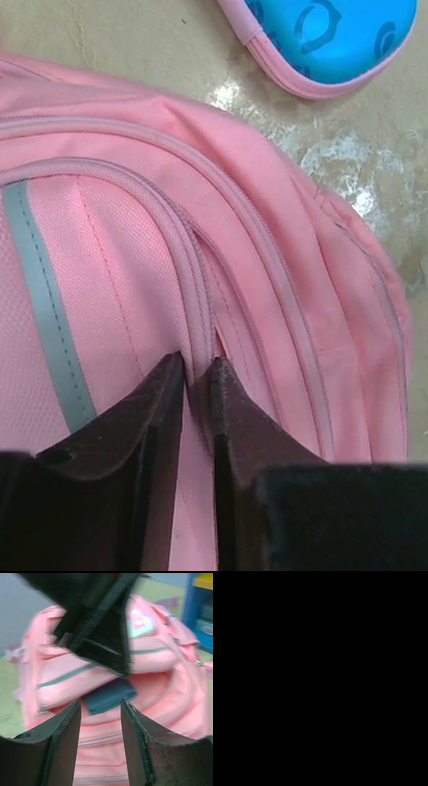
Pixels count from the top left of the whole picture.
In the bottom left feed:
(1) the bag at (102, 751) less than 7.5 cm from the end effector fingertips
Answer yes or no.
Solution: No
